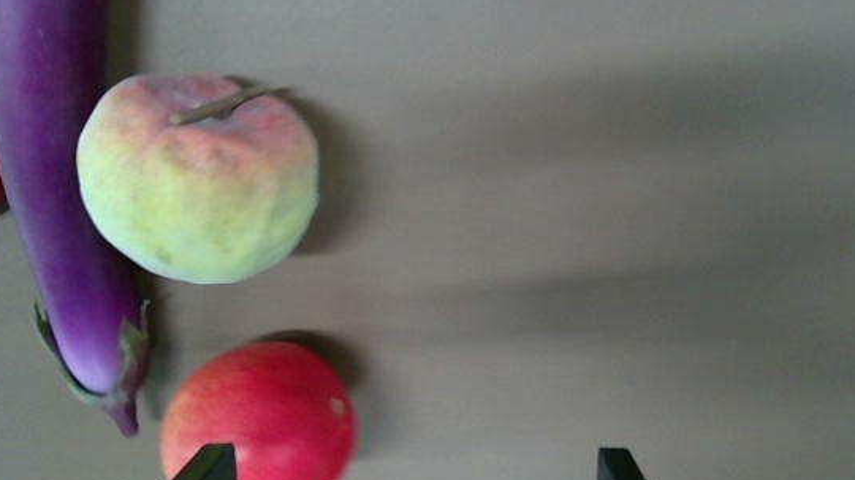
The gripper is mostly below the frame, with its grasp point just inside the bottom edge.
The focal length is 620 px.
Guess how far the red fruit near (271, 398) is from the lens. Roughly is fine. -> 0.24 metres
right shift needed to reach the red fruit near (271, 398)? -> no
